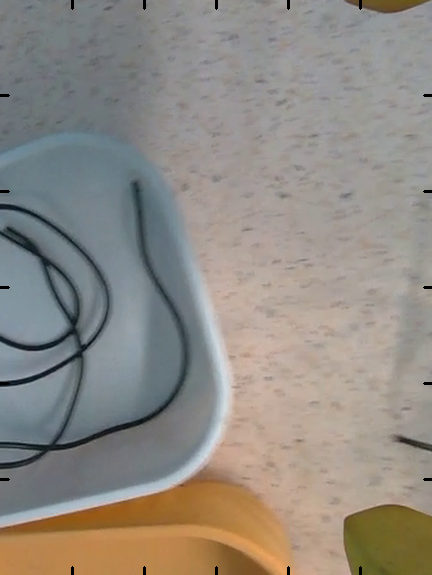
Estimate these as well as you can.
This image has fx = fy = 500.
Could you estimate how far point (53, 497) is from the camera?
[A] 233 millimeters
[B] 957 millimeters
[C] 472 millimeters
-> A
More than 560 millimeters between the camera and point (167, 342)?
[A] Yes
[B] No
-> B
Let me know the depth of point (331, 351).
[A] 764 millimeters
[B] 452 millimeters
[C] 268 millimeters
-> C
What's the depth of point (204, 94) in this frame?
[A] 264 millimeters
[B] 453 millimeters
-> A
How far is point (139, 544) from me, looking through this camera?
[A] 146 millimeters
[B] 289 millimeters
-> B
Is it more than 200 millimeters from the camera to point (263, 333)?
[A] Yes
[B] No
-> A
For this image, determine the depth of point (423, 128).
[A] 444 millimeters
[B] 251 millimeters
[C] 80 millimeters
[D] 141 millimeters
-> B
